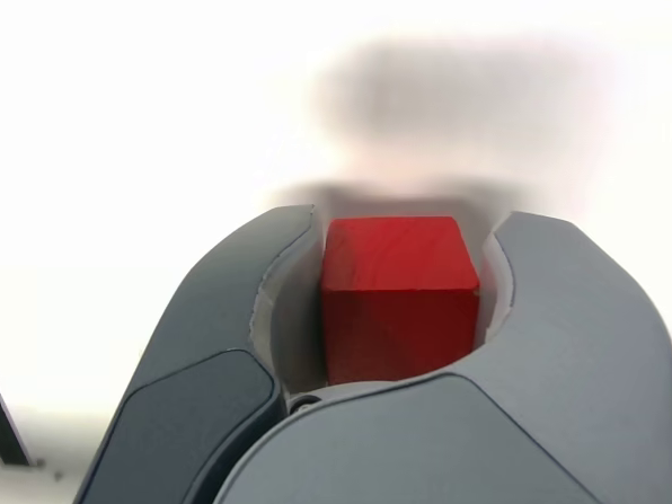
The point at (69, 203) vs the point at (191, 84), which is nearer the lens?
point at (191, 84)
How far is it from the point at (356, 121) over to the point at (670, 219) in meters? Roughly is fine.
0.13
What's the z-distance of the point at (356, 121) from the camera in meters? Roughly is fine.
0.16
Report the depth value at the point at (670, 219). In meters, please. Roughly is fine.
0.18
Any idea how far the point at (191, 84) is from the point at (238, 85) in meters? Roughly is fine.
0.02
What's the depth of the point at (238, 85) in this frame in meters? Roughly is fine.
0.16
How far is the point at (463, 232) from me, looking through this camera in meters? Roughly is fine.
0.18
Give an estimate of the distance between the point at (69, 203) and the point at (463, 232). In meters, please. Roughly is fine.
0.17
